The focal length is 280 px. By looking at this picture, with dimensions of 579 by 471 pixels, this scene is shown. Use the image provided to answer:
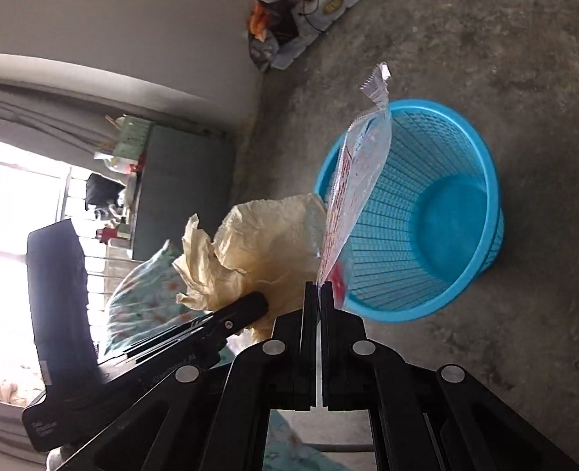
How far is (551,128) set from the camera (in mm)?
272

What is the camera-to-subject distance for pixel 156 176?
1.041 metres

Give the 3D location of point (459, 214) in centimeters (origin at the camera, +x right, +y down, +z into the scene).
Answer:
(27.6, -3.3, 40.1)

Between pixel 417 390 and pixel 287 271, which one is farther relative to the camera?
pixel 287 271

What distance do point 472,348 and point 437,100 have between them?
1.536 ft

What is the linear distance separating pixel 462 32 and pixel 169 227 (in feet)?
3.803

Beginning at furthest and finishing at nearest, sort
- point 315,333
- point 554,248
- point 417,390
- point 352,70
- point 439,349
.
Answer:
1. point 352,70
2. point 439,349
3. point 554,248
4. point 315,333
5. point 417,390

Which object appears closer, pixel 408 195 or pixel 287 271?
pixel 287 271

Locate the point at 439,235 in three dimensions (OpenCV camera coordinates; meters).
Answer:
(0.251, 0.001, 0.425)

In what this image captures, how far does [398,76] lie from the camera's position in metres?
0.540

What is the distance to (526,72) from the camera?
0.967ft

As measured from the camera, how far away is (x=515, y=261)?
0.328 meters

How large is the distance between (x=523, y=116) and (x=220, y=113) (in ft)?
3.664

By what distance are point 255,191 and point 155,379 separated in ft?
3.138

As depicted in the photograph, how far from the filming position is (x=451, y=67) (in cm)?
42.7

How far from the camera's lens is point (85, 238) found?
191.0 centimetres

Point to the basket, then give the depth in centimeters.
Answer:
[451, 215], 41.2 centimeters

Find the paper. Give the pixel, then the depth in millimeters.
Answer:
(263, 243), 183 millimeters

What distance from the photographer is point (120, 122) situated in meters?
0.984
